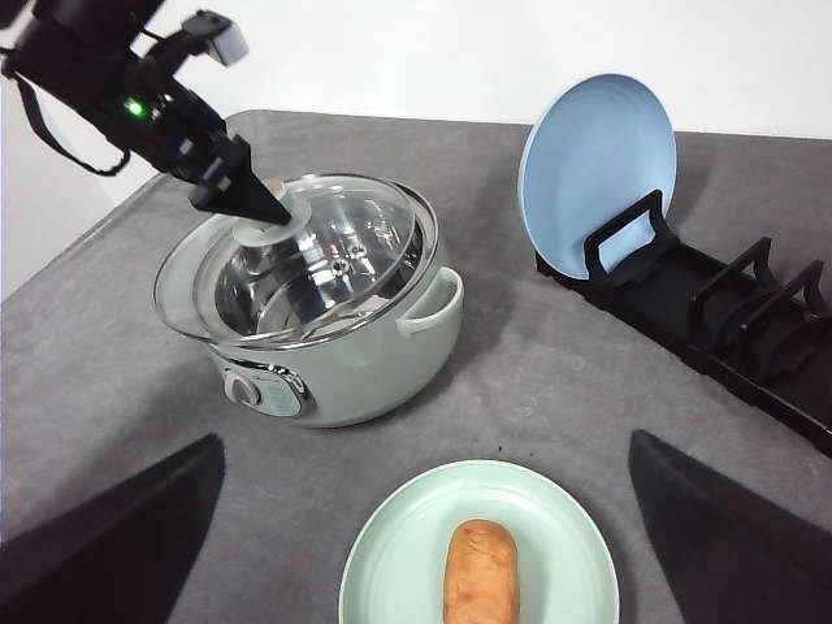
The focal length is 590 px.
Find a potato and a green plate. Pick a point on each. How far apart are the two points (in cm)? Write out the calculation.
Potato: at (481, 570), depth ≈ 40.0 cm
Green plate: at (391, 572), depth ≈ 45.9 cm
Gap across the image ≈ 7.0 cm
Depth gap = 45.9 - 40.0 = 5.9 cm
Distance = √(gap across the image² + depth gap²) = √(7.0² + 5.9²) = 9.2 cm
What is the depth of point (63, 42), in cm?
36.5
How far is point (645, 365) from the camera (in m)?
0.550
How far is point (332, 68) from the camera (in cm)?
98.5
